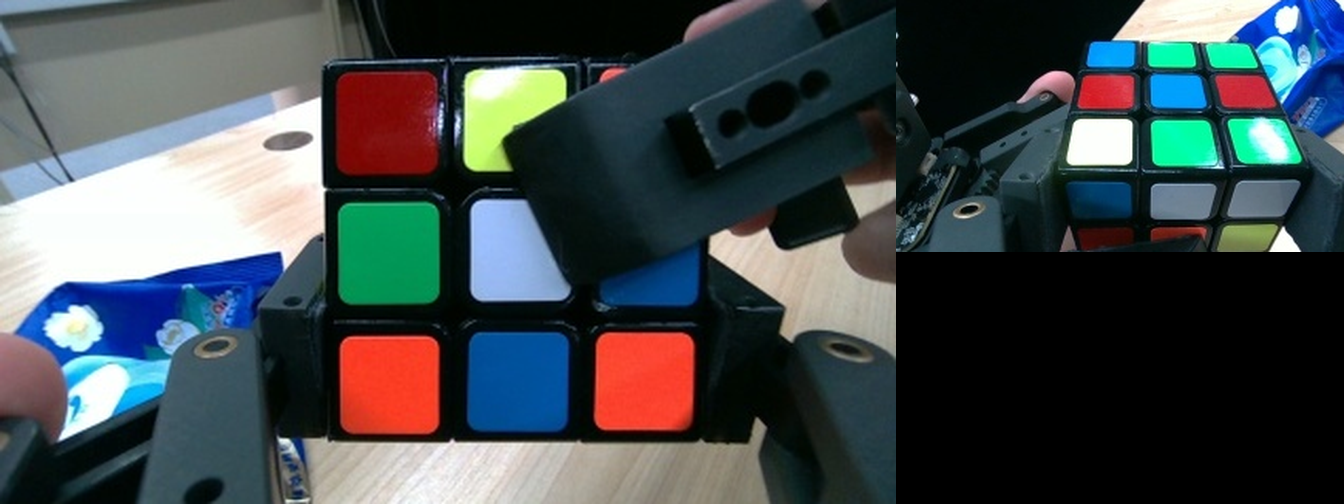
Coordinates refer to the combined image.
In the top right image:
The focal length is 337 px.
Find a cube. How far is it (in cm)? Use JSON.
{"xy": [1180, 90], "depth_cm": 8.3}
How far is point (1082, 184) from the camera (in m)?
0.067
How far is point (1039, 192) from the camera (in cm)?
6.0
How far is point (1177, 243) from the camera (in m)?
0.078
